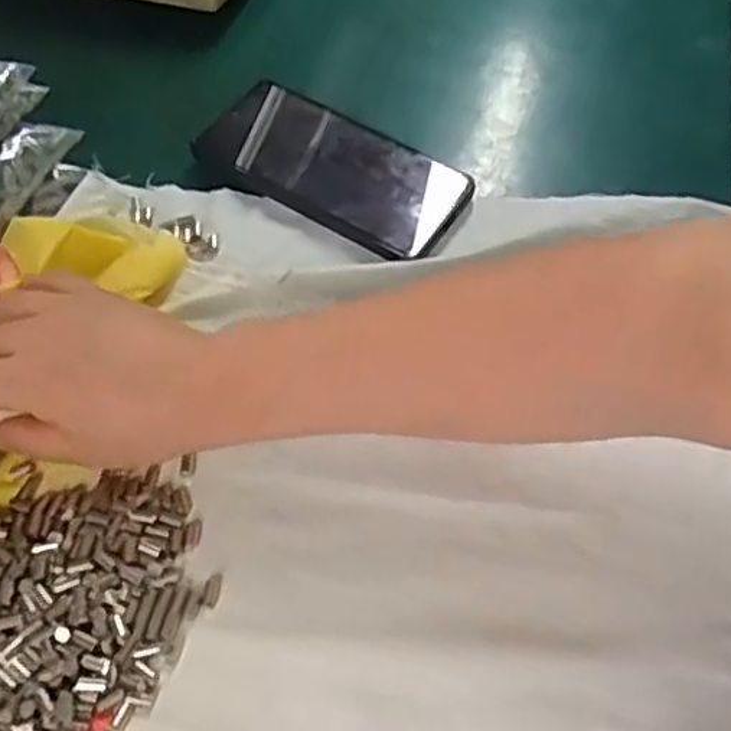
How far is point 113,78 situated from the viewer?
63.9 centimetres

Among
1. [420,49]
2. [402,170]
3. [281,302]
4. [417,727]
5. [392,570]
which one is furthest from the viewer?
[420,49]

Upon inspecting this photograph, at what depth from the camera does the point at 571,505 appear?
395mm

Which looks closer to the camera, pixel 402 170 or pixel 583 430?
pixel 583 430

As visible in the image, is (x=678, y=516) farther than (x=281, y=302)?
No

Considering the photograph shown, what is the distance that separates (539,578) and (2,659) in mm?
221

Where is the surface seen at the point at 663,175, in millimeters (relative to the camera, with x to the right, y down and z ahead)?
(183, -117, 511)

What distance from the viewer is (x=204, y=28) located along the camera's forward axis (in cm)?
59.2

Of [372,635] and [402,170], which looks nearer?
[372,635]

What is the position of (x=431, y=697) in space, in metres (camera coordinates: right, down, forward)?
(0.026, 0.129, 0.348)

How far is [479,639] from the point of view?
360 mm

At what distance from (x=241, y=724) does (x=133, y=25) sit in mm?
483

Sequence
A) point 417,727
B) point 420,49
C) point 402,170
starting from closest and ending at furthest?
point 417,727 < point 402,170 < point 420,49

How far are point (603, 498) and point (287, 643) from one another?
15.6 centimetres

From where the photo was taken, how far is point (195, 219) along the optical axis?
0.489 metres

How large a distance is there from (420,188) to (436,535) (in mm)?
211

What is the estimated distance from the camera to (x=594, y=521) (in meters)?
0.391

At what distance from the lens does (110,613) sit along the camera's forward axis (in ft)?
1.180

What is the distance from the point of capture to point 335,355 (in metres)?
0.353

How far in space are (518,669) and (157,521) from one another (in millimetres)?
165

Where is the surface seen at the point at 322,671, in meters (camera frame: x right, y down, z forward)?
(-0.017, 0.121, 0.352)

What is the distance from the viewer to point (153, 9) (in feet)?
1.938

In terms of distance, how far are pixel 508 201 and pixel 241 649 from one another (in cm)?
29.4
